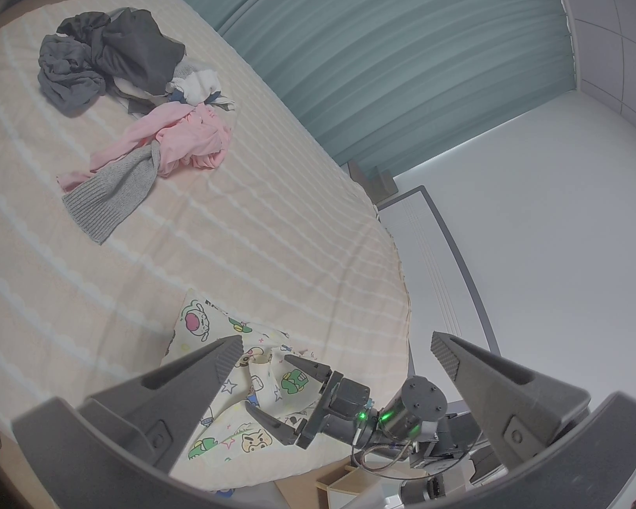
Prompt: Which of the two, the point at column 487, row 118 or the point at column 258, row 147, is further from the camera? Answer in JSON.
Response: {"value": "point at column 487, row 118"}

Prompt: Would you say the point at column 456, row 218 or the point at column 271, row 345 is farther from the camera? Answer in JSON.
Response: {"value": "point at column 456, row 218"}

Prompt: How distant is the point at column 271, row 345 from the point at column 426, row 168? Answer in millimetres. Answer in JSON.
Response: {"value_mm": 1773}

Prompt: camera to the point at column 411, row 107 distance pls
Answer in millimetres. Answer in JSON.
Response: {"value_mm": 1169}

